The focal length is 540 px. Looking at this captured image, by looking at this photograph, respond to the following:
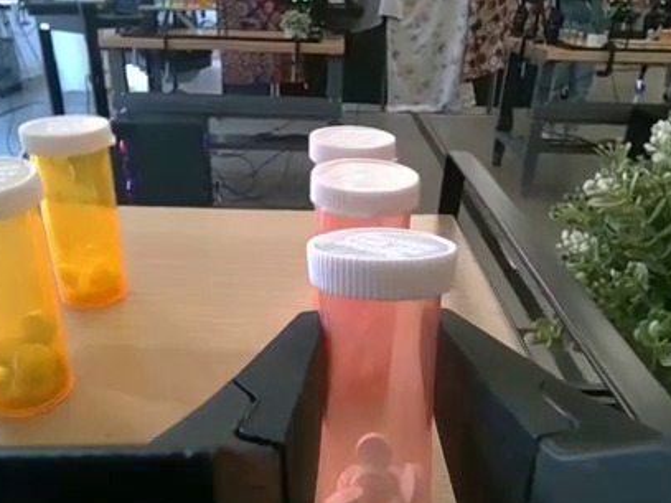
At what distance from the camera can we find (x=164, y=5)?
2.795m

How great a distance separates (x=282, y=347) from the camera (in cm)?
8.7

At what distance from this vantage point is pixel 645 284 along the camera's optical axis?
22.9 cm

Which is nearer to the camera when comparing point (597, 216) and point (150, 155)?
point (597, 216)

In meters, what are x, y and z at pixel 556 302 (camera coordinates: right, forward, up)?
(0.057, 0.138, -0.013)

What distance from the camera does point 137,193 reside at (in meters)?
2.692

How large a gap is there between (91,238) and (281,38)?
2793 millimetres

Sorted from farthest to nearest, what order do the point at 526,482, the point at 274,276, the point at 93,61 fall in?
1. the point at 93,61
2. the point at 274,276
3. the point at 526,482

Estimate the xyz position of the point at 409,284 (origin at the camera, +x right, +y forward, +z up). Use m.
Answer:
(0.012, 0.085, -0.005)

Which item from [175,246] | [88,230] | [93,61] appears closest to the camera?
[88,230]

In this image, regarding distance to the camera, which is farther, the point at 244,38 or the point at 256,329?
the point at 244,38

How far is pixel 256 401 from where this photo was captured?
2.68 inches

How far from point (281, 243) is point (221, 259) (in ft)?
0.095

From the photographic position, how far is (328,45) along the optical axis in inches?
107.19

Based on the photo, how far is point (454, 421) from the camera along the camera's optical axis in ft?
0.288

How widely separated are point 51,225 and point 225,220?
9.4cm

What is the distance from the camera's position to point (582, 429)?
0.062 m

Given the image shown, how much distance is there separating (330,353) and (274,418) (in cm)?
2.9

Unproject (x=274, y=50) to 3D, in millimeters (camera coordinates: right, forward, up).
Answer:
(-311, 2702, 1026)

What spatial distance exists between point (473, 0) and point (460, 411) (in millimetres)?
4835

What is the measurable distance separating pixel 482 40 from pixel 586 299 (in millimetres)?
4784

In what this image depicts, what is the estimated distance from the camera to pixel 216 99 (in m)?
2.794

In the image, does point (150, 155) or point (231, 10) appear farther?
point (231, 10)
